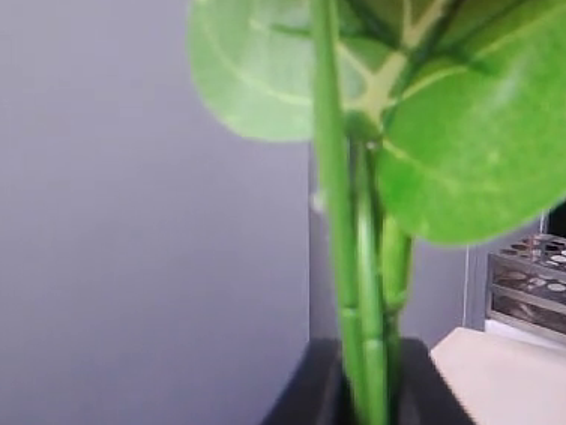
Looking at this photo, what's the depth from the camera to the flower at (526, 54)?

9.8 centimeters

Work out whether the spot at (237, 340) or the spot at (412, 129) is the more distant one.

the spot at (237, 340)

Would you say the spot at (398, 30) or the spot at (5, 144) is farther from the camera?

the spot at (5, 144)

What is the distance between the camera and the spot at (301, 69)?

11.3 centimeters

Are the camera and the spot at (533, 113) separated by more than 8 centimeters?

yes

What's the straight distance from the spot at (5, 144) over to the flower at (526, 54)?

68.1 centimeters

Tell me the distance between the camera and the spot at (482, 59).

10.1 centimeters

